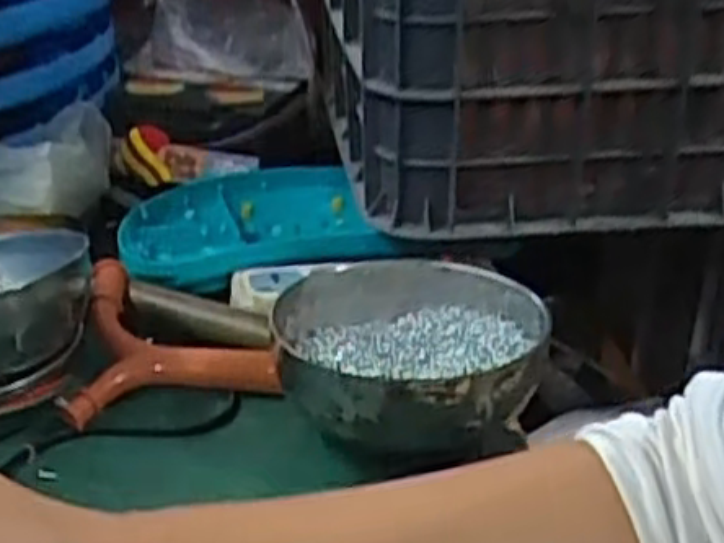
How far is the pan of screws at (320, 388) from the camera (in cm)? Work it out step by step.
Opposite edges: (101, 335), (550, 338)
Actual span ≈ 24.6 cm
Apparent span = √((550 - 101)² + (338 - 335)²) = 449 px
Focal length ≈ 1110 px
Depth = focal length · actual span / apparent span = 1110 · 24.6 / 449 = 60.8 cm
